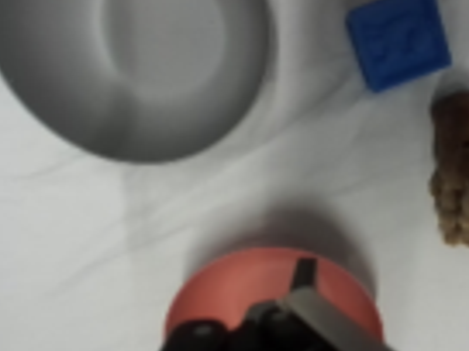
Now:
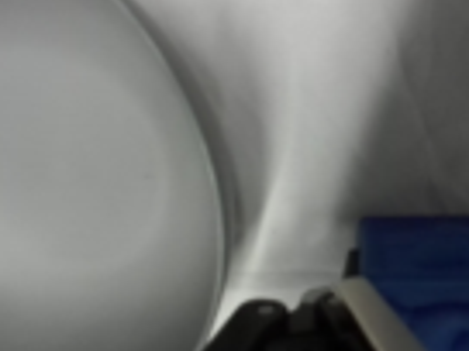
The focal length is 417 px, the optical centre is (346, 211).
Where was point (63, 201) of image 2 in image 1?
[169, 49]
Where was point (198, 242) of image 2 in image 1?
[248, 50]
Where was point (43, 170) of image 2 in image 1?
[155, 33]
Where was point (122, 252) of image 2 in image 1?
[207, 72]
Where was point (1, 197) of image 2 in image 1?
[136, 56]
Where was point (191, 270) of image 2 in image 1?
[249, 64]
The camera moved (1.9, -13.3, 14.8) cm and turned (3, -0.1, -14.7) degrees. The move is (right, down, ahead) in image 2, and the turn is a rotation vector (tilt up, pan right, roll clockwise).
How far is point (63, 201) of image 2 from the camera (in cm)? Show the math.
Same point in image 1: (169, 49)
Lens distortion: small
Corrected for the turn = (169, 49) rotated by (-3, 0.1, 14.7) degrees = (217, 35)
Parallax in y = 35 − 201 = -166 px
Pixels from centre = 35 − 211 = -176 px
Depth = (focal length × move down − pixels from centre × move ahead) ÷ parallax = (417 × (-13.3) − (-176) × 14.8) ÷ (-166) = (-5546.1 − (-2604.8)) ÷ (-166) = -2941.3 ÷ (-166) = 17.7 cm
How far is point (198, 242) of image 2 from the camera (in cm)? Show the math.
Same point in image 1: (248, 50)
Lens distortion: small
Corrected for the turn = (248, 50) rotated by (-3, 0.1, 14.7) degrees = (291, 56)
Parallax in y = 56 − 242 = -186 px
Pixels from centre = 56 − 211 = -155 px
Depth = (focal length × move down − pixels from centre × move ahead) ÷ parallax = (417 × (-13.3) − (-155) × 14.8) ÷ (-186) = (-5546.1 − (-2294)) ÷ (-186) = -3252.1 ÷ (-186) = 17.5 cm
